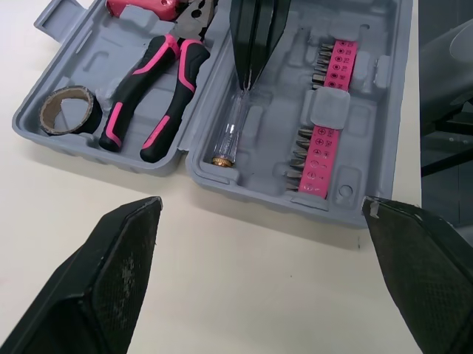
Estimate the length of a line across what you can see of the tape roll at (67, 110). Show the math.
Physical size ≈ 4.2 cm
Edge pixels: (40, 112), (100, 108)
Size in the image = √((100 − 40)² + (112 − 108)²) = 60 px
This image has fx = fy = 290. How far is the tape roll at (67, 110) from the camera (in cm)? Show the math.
Distance = focal length × physical size ÷ size in the image = 290 × 4.2 ÷ 60 = 20.3 cm
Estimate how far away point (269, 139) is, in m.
0.19
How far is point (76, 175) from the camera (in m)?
0.20
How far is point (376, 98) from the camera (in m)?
0.20
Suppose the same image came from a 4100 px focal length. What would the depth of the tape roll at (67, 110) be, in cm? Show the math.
Distance = focal length × physical size ÷ size in the image = 4100 × 4.2 ÷ 60 = 287.0 cm
